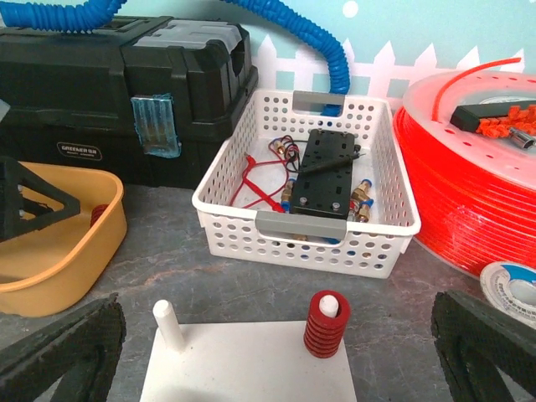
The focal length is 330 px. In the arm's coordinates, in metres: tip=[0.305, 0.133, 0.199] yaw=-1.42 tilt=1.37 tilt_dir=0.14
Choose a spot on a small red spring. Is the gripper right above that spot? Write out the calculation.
Small red spring: pixel (324, 331)
Going straight down, the gripper lands: below the image
Gap right in the image ~ 0.042 m
Gap up in the image ~ 0.069 m
Image right, in the arm's axes = (cos(yaw), sin(yaw)) = (cos(-1.42), sin(-1.42)) = (0.150, -0.989)
Image up, in the arm's axes = (-sin(yaw), cos(yaw)) = (0.989, 0.150)
Move = gap right * image right + gap up * image up = 0.042 * (0.150, -0.989) + 0.069 * (0.989, 0.150) = (0.075, -0.031) m
Goal = tip + move = (0.305, 0.133) + (0.075, -0.031) = (0.380, 0.102) m
Distance to move = sqrt(0.075**2 + (-0.031)**2) = 0.081 m
Lined up (within 0.02 m)? 0.081 >= 0.02, so no
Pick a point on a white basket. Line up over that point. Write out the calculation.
White basket: pixel (369, 250)
Going straight down, the gripper lands: below the image
Gap right in the image ~ 0.096 m
Gap up in the image ~ 0.153 m
Image right, in the arm's axes = (cos(yaw), sin(yaw)) = (cos(-1.42), sin(-1.42)) = (0.150, -0.989)
Image up, in the arm's axes = (-sin(yaw), cos(yaw)) = (0.989, 0.150)
Move = gap right * image right + gap up * image up = 0.096 * (0.150, -0.989) + 0.153 * (0.989, 0.150) = (0.166, -0.072) m
Goal = tip + move = (0.305, 0.133) + (0.166, -0.072) = (0.471, 0.061) m
Distance to move = sqrt(0.166**2 + (-0.072)**2) = 0.181 m
Lined up before moving (within 0.02 m)? 0.181 >= 0.02, so no
